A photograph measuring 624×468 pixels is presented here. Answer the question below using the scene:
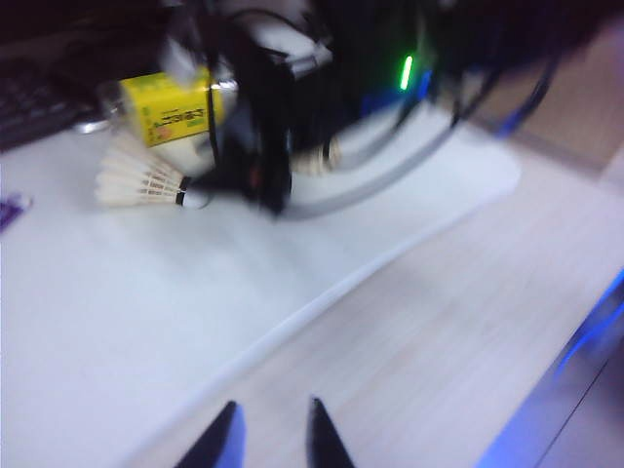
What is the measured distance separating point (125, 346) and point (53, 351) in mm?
46

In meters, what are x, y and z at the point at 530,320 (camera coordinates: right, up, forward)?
(0.197, -0.080, 0.418)

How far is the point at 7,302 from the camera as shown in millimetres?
319

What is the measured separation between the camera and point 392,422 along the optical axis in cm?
34.3

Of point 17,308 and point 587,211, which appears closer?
point 17,308

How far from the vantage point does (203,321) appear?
0.323 m

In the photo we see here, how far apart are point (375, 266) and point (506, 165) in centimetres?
21.6

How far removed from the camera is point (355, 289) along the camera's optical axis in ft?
1.395

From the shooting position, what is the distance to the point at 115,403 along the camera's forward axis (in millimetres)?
279

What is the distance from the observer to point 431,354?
385mm

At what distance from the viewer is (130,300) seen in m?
0.329

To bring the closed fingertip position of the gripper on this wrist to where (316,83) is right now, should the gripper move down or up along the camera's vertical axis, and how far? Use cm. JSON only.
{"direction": "up", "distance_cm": 13.5}

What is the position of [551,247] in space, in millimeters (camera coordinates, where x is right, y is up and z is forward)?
(252, -13, 486)

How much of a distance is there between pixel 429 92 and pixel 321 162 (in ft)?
0.636

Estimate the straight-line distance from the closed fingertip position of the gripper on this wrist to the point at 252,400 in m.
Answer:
0.270

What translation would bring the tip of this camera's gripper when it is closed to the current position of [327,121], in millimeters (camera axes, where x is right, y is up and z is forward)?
(14, 114, 200)

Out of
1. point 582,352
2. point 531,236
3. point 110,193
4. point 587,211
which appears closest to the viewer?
point 110,193

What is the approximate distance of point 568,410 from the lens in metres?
1.151

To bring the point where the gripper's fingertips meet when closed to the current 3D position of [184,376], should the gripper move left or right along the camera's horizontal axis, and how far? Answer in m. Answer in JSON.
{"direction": "left", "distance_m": 0.081}

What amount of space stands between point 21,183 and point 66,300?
14.8 centimetres

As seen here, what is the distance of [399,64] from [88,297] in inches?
10.67

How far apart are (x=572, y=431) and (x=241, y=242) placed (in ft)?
3.708

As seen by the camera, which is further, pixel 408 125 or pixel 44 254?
pixel 408 125

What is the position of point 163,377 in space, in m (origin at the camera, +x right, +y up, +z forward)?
(-0.103, -0.094, 0.293)

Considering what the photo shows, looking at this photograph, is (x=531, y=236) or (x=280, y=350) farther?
(x=531, y=236)

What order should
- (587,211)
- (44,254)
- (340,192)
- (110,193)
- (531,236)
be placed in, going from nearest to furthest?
(44,254), (110,193), (340,192), (531,236), (587,211)

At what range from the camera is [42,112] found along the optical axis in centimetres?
42.8
